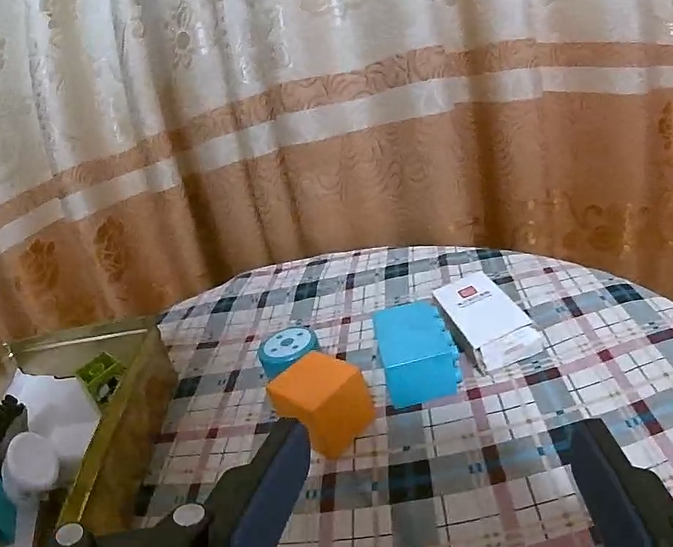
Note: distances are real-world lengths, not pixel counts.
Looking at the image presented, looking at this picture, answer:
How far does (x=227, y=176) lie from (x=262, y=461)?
438mm

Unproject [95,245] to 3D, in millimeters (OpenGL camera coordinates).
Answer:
(-312, 40, -514)

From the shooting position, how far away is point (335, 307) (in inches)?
14.51

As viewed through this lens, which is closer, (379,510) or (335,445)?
(379,510)

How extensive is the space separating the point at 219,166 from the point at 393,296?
0.26 m

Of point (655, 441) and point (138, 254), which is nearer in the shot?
point (655, 441)

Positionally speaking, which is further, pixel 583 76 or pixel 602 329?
pixel 583 76

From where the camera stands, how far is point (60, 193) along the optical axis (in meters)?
0.48

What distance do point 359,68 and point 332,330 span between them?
0.27 metres

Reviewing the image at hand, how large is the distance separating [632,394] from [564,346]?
0.196ft

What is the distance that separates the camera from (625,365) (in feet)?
0.68

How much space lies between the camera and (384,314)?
11.16 inches

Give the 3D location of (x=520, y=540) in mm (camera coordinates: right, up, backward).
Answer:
(70, -109, -147)

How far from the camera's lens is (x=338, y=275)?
40.7cm

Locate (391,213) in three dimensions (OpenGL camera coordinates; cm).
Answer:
(5.7, 6.4, -47.2)

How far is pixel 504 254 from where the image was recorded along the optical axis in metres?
0.36

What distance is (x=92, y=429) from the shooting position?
0.25m

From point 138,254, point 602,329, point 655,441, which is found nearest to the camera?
point 655,441

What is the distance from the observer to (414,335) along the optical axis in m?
0.26

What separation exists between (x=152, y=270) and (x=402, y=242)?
0.37m

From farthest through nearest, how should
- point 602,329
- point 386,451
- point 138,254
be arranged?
1. point 138,254
2. point 602,329
3. point 386,451

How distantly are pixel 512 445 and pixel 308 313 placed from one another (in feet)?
0.70

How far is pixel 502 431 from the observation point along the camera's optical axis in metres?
0.20
